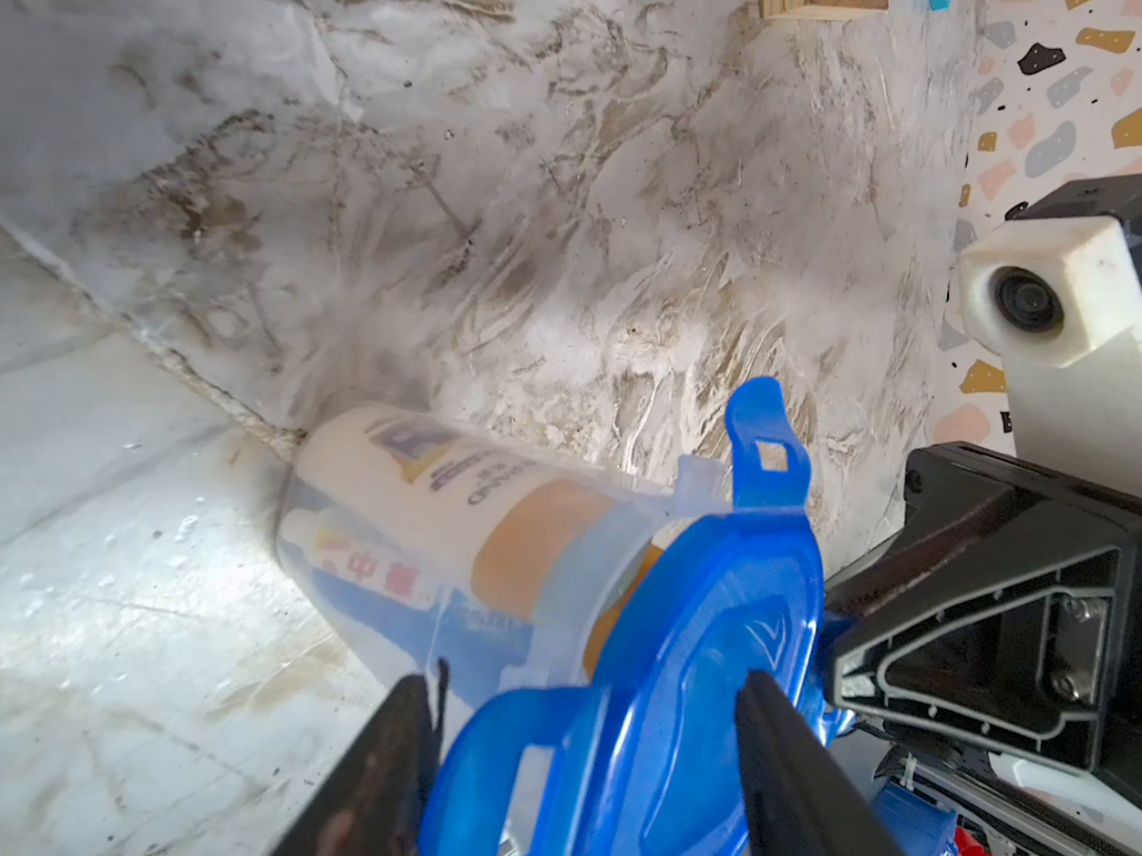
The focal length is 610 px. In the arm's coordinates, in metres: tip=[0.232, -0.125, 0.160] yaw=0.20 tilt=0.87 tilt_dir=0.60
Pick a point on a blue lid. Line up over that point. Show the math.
Blue lid: pixel (643, 799)
Where the gripper would land: (595, 704)
Gap right in the picture: about 0.009 m
Gap up in the picture: about -0.021 m
Picture right, in the arm's axes = (cos(yaw), sin(yaw)) = (cos(0.20), sin(0.20)) = (0.980, 0.199)
Picture up, in the arm's axes = (-sin(yaw), cos(yaw)) = (-0.199, 0.980)
Move = gap right * picture right + gap up * picture up = 0.009 * (0.980, 0.199) + (-0.021) * (-0.199, 0.980) = (0.013, -0.019) m
New position = tip + move = (0.232, -0.125) + (0.013, -0.019) = (0.245, -0.144) m
Length of the move = sqrt(0.013^2 + (-0.019)^2) = 0.023 m
Lined up to begin with (within 0.02 m)? 0.023 >= 0.02, so no
